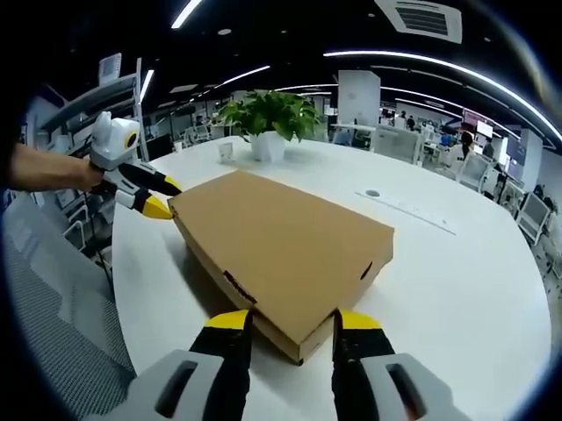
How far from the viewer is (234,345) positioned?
0.069 m

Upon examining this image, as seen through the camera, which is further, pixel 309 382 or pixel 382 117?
pixel 382 117

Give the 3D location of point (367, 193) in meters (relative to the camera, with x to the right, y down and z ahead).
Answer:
(0.210, -0.085, 0.465)

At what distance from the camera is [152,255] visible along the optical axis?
276 mm

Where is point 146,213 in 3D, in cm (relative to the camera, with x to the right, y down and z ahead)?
(-19.9, -1.6, 20.1)

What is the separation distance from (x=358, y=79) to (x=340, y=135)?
90.61 inches

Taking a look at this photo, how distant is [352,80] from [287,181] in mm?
5731

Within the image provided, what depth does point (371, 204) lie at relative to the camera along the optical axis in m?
0.411

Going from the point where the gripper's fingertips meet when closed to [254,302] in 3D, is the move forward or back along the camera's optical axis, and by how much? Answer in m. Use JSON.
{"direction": "back", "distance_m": 0.019}

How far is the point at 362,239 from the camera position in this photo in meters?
0.153

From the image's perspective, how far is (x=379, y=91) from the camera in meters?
4.257

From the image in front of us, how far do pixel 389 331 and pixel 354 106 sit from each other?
5820mm

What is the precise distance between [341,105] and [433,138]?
2.907 m

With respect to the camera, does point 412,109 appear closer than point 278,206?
No

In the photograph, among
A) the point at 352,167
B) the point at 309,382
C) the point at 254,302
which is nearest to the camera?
the point at 254,302

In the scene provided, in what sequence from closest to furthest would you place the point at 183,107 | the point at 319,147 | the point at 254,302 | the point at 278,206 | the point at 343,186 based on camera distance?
the point at 254,302, the point at 278,206, the point at 343,186, the point at 319,147, the point at 183,107

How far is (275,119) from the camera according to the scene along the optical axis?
593 millimetres

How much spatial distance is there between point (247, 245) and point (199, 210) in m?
0.095

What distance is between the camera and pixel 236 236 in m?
0.162

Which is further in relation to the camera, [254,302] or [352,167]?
[352,167]

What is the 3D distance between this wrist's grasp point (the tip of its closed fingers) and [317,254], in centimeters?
3.6

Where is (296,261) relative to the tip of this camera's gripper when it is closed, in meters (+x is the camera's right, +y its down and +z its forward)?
(-0.006, -0.028, 0.007)

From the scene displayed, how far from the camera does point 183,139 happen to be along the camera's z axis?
15.084 feet

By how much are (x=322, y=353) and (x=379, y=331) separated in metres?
0.113

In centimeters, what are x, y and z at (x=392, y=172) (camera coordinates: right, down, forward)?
(40.7, -21.0, 63.5)

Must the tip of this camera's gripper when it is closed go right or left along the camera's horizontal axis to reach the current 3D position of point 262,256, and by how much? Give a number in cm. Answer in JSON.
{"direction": "left", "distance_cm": 3.2}

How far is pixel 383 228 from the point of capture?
0.165 m
